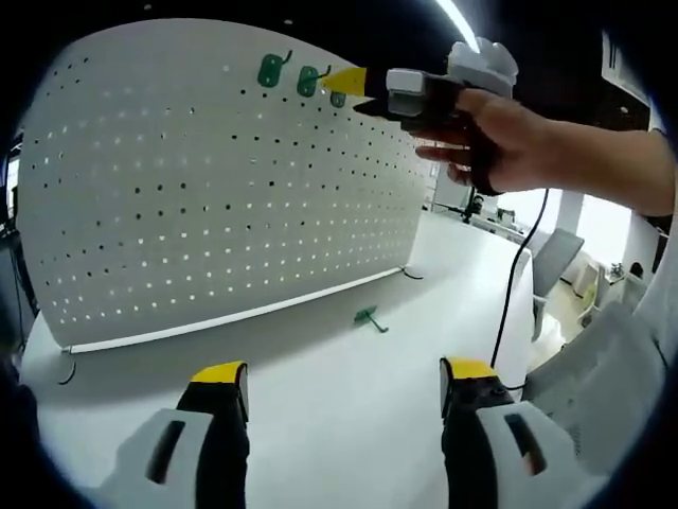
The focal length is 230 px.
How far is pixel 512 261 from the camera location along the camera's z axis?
0.857 m

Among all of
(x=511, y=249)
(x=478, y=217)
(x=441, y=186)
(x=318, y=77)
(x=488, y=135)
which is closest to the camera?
(x=488, y=135)

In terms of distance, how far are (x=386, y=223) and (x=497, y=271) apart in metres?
0.533

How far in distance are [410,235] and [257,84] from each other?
44.1 cm

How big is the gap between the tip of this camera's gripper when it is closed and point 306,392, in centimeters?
11.9

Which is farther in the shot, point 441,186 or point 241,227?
point 441,186

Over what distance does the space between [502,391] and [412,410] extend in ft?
0.549

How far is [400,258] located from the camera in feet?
1.705

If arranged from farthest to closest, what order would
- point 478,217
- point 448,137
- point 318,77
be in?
1. point 478,217
2. point 318,77
3. point 448,137

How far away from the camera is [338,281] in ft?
1.299

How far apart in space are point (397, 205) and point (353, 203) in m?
0.127

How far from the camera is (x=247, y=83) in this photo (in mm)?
168

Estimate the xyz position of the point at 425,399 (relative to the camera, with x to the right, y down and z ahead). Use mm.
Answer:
(93, 156, 203)

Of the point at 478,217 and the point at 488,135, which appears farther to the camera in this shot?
the point at 478,217

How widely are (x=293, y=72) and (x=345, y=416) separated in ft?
1.236

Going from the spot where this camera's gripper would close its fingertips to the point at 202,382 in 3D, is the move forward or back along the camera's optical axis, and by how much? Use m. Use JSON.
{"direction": "back", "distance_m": 0.048}

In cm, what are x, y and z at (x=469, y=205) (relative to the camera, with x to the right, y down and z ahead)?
(136.1, -57.3, 206.1)

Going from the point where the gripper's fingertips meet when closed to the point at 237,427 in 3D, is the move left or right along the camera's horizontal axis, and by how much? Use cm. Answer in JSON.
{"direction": "left", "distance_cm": 3.7}

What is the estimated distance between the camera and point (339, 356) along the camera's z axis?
256 millimetres

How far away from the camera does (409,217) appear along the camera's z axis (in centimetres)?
47.6

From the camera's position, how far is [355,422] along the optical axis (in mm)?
173

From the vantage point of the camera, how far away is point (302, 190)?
27.5cm

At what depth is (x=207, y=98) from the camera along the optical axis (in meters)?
0.149

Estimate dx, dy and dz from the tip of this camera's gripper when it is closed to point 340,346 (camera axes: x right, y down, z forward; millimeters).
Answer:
(1, 62, 150)

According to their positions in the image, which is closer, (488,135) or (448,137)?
(488,135)

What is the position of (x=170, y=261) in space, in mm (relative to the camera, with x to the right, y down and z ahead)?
(-187, 2, 192)

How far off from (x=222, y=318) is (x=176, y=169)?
0.642 feet
